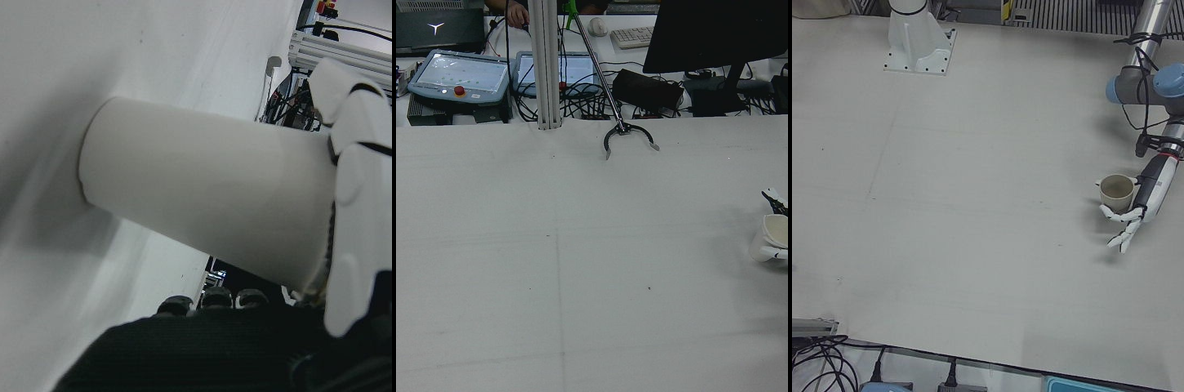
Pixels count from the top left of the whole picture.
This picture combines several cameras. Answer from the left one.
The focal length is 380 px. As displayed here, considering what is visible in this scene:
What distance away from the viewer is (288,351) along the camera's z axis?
8.6 centimetres

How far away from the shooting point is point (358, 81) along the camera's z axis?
0.353 ft

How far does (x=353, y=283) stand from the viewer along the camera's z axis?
0.076m

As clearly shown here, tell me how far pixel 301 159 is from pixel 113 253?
5.46 inches

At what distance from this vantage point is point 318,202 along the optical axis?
0.128m

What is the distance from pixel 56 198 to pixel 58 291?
0.169 feet

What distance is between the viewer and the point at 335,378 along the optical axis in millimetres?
70

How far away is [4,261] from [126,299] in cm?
15.2

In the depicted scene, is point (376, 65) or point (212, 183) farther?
point (376, 65)

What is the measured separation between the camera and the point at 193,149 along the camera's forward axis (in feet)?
0.485

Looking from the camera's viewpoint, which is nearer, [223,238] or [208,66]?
[223,238]

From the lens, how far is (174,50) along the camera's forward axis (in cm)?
22.5

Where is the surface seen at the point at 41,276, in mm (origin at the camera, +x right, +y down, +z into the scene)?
(-66, 34, 165)

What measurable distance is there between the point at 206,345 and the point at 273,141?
0.275 ft

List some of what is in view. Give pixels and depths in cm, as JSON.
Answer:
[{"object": "cup", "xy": [204, 205], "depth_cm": 14.4}]

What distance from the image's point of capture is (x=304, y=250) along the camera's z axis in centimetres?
13.2

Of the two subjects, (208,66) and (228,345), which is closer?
(228,345)

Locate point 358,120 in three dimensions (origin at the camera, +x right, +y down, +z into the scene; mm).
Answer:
(43, -20, 97)
